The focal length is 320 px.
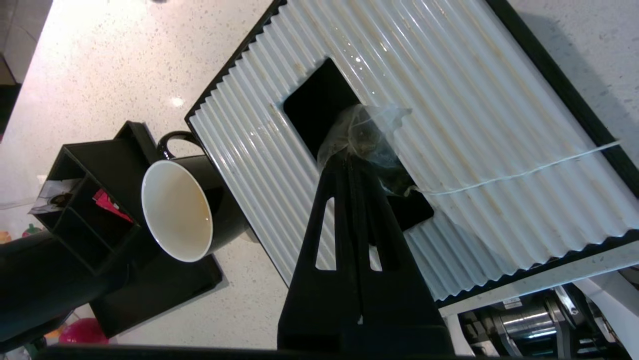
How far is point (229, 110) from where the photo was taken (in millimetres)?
146

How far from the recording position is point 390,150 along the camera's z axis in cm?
11.0

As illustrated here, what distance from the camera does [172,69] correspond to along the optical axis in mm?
371

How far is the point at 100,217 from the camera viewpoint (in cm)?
41.2

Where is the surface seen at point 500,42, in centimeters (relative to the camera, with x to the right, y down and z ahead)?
(5.1, -3.9, 9.0)

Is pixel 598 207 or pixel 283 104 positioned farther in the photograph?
pixel 283 104

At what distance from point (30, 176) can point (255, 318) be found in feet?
1.877

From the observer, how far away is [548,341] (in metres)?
0.893

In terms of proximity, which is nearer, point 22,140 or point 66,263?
point 66,263

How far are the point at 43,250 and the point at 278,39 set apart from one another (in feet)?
1.643

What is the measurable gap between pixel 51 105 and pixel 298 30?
0.594m

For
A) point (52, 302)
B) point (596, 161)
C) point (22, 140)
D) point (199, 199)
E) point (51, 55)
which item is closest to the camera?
point (596, 161)

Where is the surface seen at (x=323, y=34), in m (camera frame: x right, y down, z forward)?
(0.001, -0.053, 0.116)

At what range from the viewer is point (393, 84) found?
0.108 m

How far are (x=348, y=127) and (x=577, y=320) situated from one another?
1070mm

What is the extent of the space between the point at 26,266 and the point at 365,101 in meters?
0.519

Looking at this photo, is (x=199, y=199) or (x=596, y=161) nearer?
(x=596, y=161)

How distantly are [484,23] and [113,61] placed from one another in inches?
18.57

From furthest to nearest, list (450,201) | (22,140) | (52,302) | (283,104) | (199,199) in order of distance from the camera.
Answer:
(22,140) > (52,302) > (199,199) > (283,104) > (450,201)

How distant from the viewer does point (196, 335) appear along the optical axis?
0.479m

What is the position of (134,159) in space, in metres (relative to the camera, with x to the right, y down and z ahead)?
(-0.233, -0.027, 0.399)

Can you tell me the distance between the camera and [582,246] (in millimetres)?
90

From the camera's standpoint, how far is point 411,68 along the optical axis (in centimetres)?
10.3
